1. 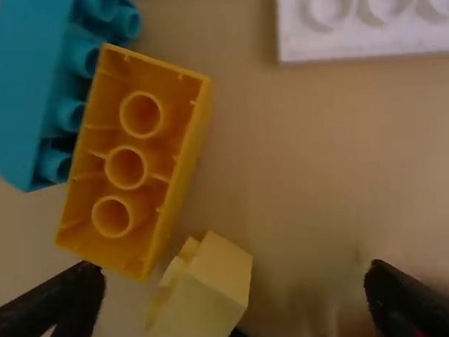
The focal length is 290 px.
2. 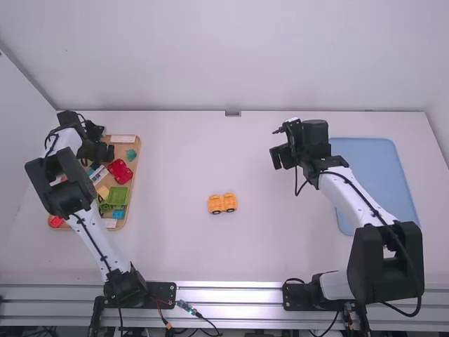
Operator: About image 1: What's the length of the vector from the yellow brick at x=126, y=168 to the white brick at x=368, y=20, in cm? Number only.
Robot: 8.4
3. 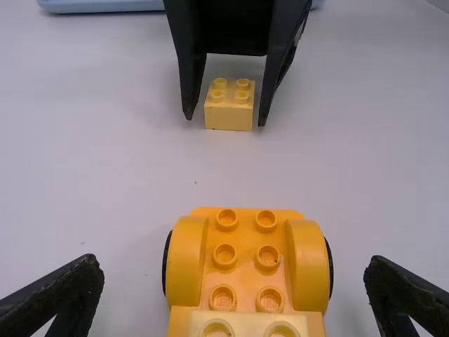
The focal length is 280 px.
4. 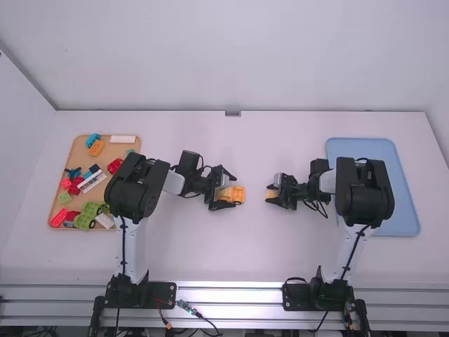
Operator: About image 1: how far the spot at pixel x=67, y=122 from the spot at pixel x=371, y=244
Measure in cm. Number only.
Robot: 10.7
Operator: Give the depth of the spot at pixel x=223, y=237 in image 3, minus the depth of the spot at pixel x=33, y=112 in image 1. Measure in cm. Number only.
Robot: 3.0
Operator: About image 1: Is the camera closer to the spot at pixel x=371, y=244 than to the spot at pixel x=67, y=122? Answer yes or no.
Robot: no
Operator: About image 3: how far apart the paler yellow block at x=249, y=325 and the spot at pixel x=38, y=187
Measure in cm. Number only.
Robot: 14.4
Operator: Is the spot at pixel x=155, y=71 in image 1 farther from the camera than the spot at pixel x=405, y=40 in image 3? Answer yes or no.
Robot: no
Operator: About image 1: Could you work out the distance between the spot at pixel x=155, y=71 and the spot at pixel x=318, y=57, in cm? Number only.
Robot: 4.8
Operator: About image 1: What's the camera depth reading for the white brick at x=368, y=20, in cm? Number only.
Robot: 8.3
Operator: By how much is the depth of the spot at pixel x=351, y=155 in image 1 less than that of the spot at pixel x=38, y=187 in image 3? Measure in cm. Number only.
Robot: 5.6
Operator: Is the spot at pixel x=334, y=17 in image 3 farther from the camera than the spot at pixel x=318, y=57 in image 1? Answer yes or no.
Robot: yes
